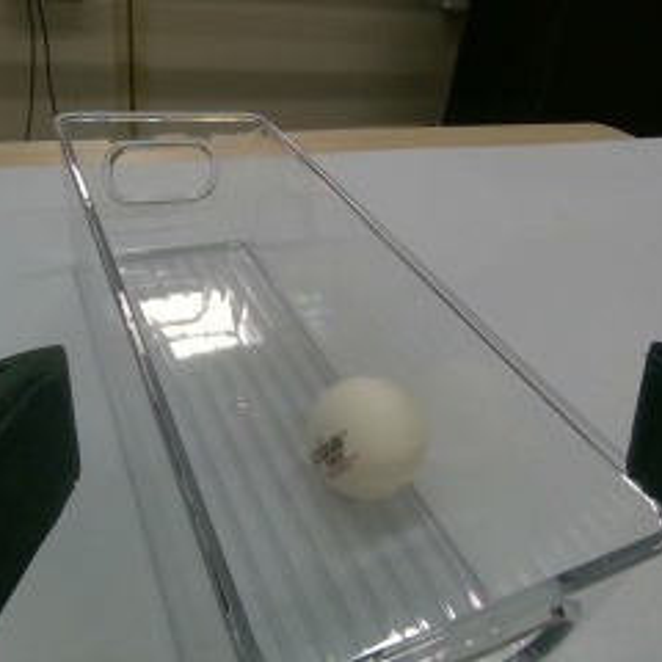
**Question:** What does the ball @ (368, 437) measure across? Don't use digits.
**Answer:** four centimetres

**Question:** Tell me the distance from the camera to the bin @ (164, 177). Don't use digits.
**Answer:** thirty-one centimetres

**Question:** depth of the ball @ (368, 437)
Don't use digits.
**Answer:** eighteen centimetres

